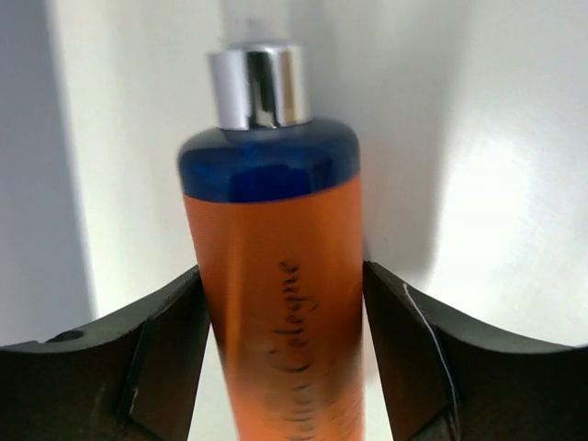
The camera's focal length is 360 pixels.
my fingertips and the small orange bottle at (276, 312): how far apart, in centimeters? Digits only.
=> 4.8
